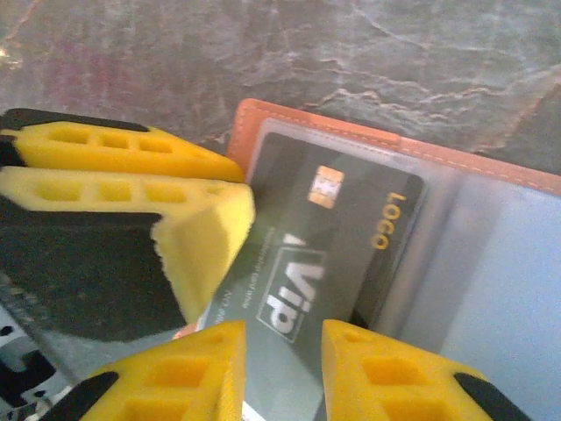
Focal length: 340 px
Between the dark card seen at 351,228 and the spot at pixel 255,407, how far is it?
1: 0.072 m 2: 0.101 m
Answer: 1
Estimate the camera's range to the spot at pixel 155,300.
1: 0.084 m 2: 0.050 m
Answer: 1
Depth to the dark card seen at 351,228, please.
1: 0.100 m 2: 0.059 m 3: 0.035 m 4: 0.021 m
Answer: 1
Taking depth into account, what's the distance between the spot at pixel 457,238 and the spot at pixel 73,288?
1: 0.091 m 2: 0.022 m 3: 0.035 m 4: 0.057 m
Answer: 1
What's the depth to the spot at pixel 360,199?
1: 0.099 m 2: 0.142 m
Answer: 1
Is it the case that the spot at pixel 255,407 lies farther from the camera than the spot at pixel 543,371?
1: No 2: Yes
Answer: 2
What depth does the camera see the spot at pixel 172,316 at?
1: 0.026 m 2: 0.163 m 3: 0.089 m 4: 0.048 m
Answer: 3
